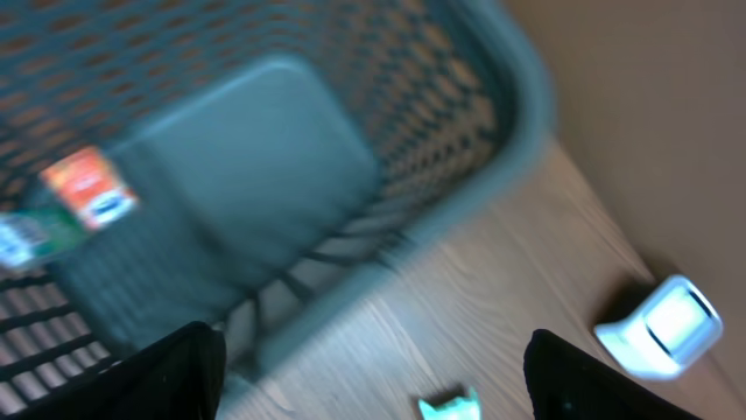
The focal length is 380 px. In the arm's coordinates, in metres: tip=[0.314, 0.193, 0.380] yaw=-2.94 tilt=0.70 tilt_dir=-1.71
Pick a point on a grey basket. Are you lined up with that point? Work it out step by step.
Grey basket: pixel (311, 126)
Spot straight below the gripper: (314, 313)
Gap right in the image: about 0.019 m
Gap up in the image: about 0.207 m
Image right, in the arm's axes = (cos(yaw), sin(yaw)) = (cos(-2.94), sin(-2.94)) = (-0.980, -0.200)
Image up, in the arm's axes = (-sin(yaw), cos(yaw)) = (0.200, -0.980)
Move = gap right * image right + gap up * image up = 0.019 * (-0.980, -0.200) + 0.207 * (0.200, -0.980) = (0.023, -0.207) m
New position = tip + move = (0.314, 0.193) + (0.023, -0.207) = (0.337, -0.014) m
Distance to move = sqrt(0.023^2 + (-0.207)^2) = 0.208 m
Lined up (within 0.02 m)? 0.208 >= 0.02, so no
